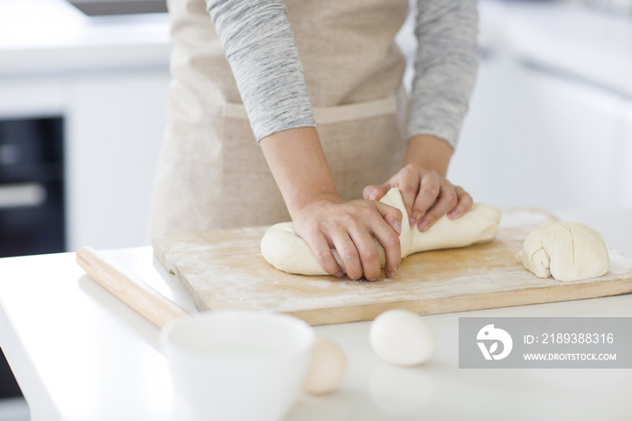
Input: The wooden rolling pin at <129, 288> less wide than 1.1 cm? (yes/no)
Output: no
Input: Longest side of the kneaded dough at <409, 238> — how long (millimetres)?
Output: It's about 284 mm long.
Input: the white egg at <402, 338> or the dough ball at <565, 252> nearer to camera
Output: The white egg is closest.
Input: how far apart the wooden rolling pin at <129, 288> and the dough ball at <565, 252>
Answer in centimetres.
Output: Best guess: 47 cm.
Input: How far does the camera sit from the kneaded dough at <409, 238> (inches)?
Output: About 47 in.
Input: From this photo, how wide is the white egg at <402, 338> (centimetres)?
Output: I'd say 5 cm.
